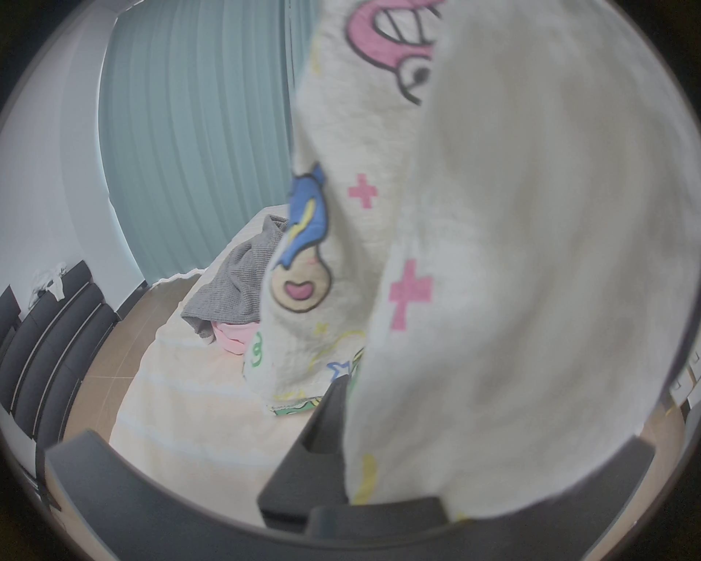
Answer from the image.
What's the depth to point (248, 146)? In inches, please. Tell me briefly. Around 40.4 inches.
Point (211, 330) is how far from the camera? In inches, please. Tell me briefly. Point (211, 330) sits about 9.2 inches away.
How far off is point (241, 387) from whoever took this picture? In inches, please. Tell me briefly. Maybe 7.0 inches.
